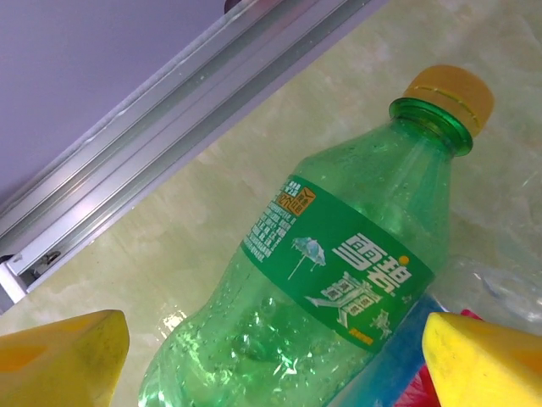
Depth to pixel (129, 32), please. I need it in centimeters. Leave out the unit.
17.6

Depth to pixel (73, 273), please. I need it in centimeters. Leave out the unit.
16.1

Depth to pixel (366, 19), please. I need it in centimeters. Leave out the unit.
15.8

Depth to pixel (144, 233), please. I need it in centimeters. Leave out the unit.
15.9

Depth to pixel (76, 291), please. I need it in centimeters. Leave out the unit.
16.0

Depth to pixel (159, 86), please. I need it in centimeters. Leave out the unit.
20.7

